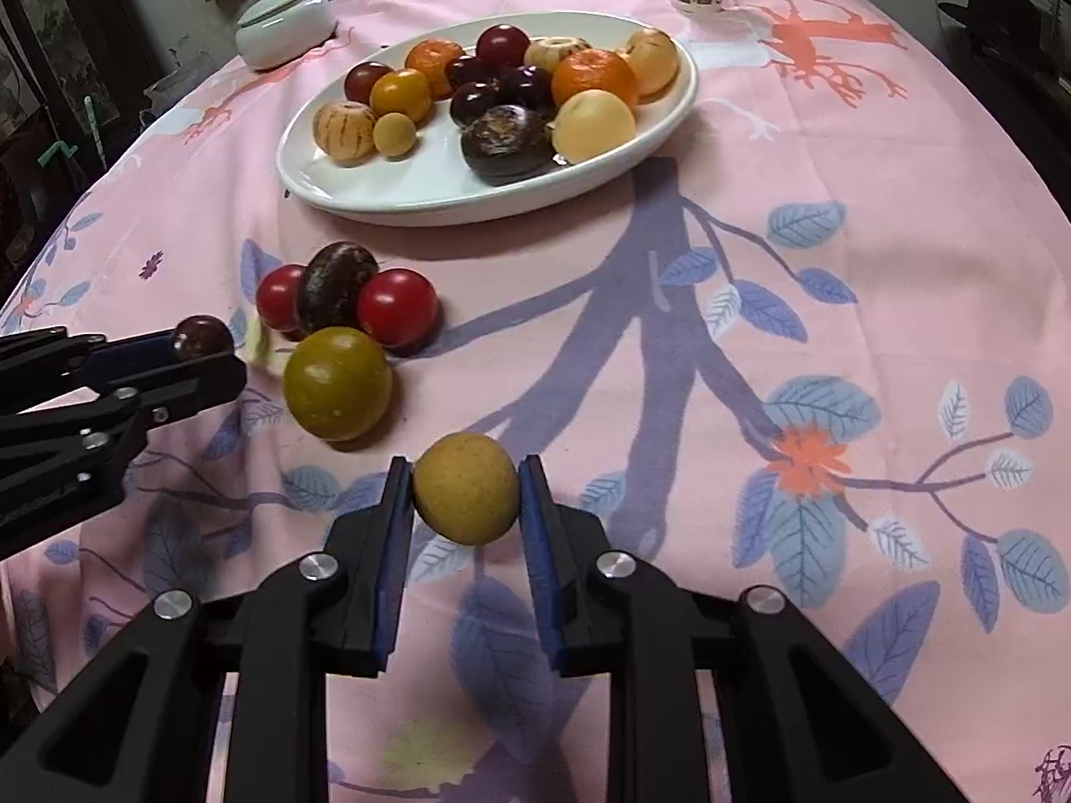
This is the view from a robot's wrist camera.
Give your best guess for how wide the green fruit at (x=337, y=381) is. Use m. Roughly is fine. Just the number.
0.04
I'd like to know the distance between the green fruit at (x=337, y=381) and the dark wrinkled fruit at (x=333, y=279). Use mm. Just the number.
49
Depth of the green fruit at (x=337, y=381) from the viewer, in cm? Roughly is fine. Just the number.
16
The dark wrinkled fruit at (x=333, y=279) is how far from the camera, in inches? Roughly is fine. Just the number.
7
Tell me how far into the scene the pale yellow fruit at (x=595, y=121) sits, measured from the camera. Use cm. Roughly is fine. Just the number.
20
